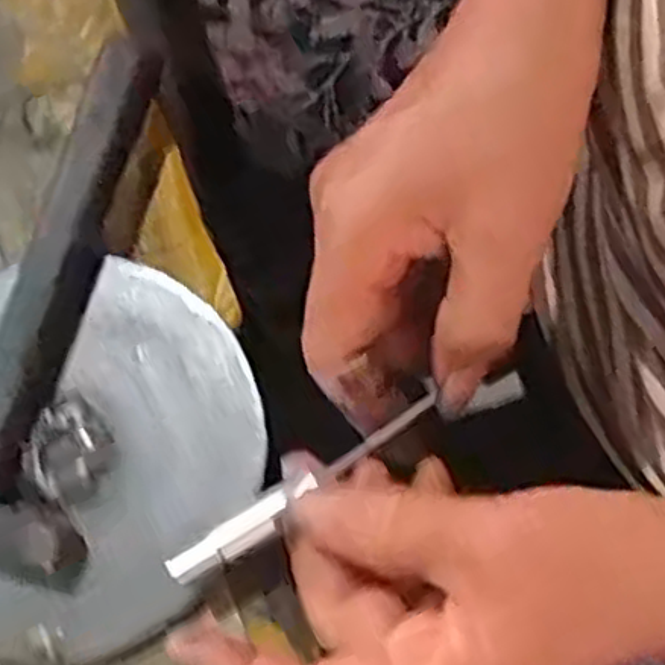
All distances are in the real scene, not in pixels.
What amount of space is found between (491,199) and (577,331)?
0.488ft

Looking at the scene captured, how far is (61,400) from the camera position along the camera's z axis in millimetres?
317

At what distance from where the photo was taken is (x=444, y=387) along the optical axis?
29.6 centimetres

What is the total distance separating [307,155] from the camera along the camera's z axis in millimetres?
469

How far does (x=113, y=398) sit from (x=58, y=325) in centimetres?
3.0

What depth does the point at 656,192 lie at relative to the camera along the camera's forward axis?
0.291 m

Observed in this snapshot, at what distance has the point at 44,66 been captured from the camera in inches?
14.38

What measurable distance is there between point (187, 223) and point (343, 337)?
0.088 metres

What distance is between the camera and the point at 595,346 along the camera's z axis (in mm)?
396

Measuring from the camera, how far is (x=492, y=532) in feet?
0.847

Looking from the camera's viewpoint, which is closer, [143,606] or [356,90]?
[143,606]

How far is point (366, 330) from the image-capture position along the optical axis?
285 mm

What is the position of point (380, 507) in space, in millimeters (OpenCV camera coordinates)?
(15, 51, 273)

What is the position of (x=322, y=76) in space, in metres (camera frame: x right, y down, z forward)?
(-0.003, -0.122, 0.459)

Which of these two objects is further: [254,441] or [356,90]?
[356,90]

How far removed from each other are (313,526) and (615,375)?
171 millimetres

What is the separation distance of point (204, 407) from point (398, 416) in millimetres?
64

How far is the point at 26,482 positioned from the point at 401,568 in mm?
122

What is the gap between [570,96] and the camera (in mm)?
278

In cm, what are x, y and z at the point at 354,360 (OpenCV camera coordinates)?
(0.8, 0.9, 28.7)
